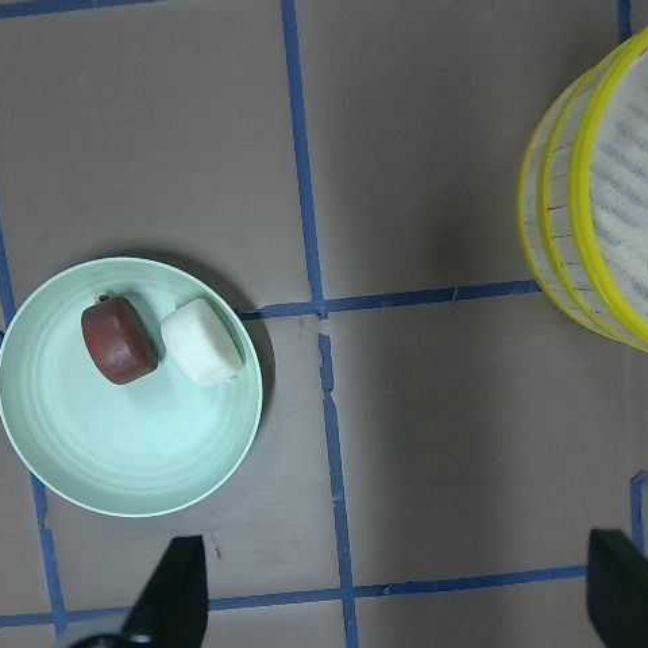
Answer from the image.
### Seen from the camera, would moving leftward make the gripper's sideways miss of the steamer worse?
Yes

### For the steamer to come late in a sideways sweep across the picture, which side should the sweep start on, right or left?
Left

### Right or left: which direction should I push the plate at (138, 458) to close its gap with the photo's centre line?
Right

